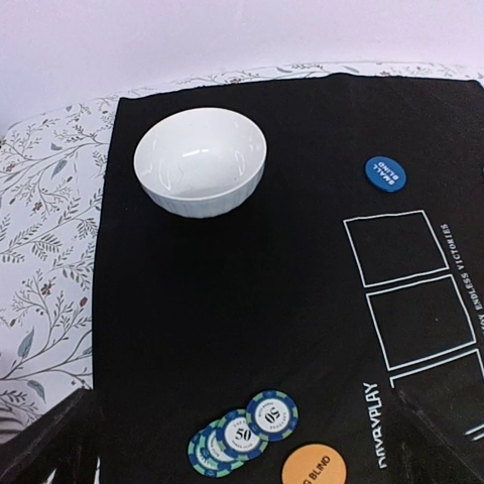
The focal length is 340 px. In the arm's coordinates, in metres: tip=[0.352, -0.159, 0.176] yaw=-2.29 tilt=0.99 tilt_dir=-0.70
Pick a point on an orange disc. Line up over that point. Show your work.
Orange disc: pixel (316, 463)
Where the gripper would land: (247, 420)
Offset right in the picture: about 0.051 m
Offset up in the picture: about -0.036 m
Picture right, in the arm's axes = (cos(yaw), sin(yaw)) = (cos(-2.29), sin(-2.29)) = (-0.659, -0.752)
Picture up, in the arm's axes = (-sin(yaw), cos(yaw)) = (0.752, -0.659)
Move = offset right * picture right + offset up * picture up = 0.051 * (-0.659, -0.752) + (-0.036) * (0.752, -0.659) = (-0.061, -0.015) m
Target = tip + move = (0.352, -0.159) + (-0.061, -0.015) = (0.291, -0.174) m
Length of the move = sqrt((-0.061)^2 + (-0.015)^2) = 0.063 m
Lined up already (within 0.02 m)? 0.063 >= 0.02, so no
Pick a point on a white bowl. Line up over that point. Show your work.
White bowl: pixel (199, 160)
Where the gripper would land: (247, 420)
Offset right in the picture: about -0.046 m
Offset up in the picture: about 0.240 m
Picture right, in the arm's axes = (cos(yaw), sin(yaw)) = (cos(-2.29), sin(-2.29)) = (-0.659, -0.752)
Picture up, in the arm's axes = (-sin(yaw), cos(yaw)) = (0.752, -0.659)
Move = offset right * picture right + offset up * picture up = -0.046 * (-0.659, -0.752) + 0.240 * (0.752, -0.659) = (0.211, -0.124) m
Target = tip + move = (0.352, -0.159) + (0.211, -0.124) = (0.563, -0.283) m
Length of the move = sqrt(0.211^2 + (-0.124)^2) = 0.245 m
Lined up already (within 0.02 m)? 0.245 >= 0.02, so no
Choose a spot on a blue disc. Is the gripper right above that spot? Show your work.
Blue disc: pixel (385, 171)
Where the gripper would land: (247, 420)
Offset right in the picture: about 0.157 m
Offset up in the picture: about 0.243 m
Picture right, in the arm's axes = (cos(yaw), sin(yaw)) = (cos(-2.29), sin(-2.29)) = (-0.659, -0.752)
Picture up, in the arm's axes = (-sin(yaw), cos(yaw)) = (0.752, -0.659)
Move = offset right * picture right + offset up * picture up = 0.157 * (-0.659, -0.752) + 0.243 * (0.752, -0.659) = (0.079, -0.278) m
Target = tip + move = (0.352, -0.159) + (0.079, -0.278) = (0.431, -0.437) m
Length of the move = sqrt(0.079^2 + (-0.278)^2) = 0.289 m
Lined up (within 0.02 m)? 0.289 >= 0.02, so no
